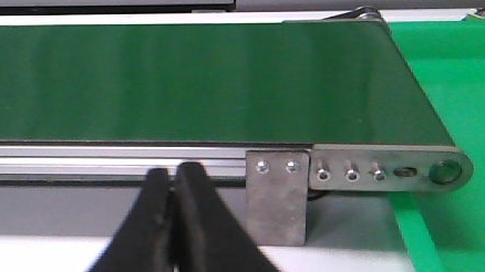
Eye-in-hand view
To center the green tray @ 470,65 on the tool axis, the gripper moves 10.0 inches right and 4.0 inches down.
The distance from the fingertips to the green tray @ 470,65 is 17.5 inches.
